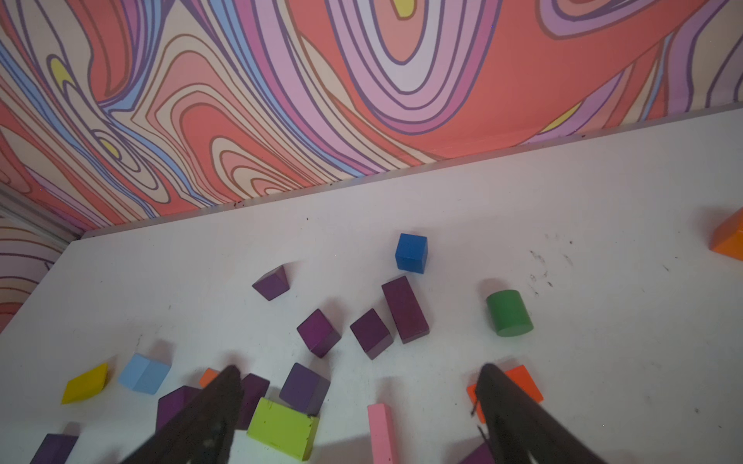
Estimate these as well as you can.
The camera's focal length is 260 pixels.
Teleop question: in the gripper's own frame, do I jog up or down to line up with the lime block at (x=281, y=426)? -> You'd move down.
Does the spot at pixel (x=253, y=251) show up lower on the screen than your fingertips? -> No.
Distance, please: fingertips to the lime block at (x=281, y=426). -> 19.6 cm, roughly.
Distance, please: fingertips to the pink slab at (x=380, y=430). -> 14.8 cm, roughly.
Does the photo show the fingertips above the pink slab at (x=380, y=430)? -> Yes.
